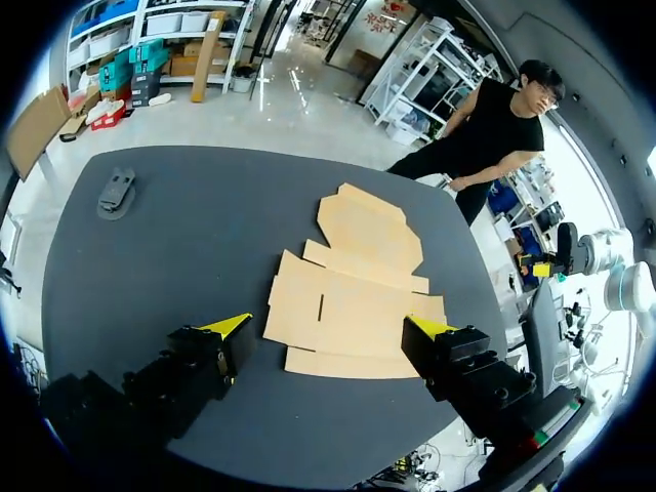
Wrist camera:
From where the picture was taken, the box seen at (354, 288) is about three hundred sixty-three millimetres away.
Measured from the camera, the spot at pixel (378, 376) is three hundred millimetres away.
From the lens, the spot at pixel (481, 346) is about sixty-three millimetres away.
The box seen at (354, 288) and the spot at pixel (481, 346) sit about three hundred four millimetres from each other.
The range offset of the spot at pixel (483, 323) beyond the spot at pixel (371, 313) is one hundred thirty-one millimetres.
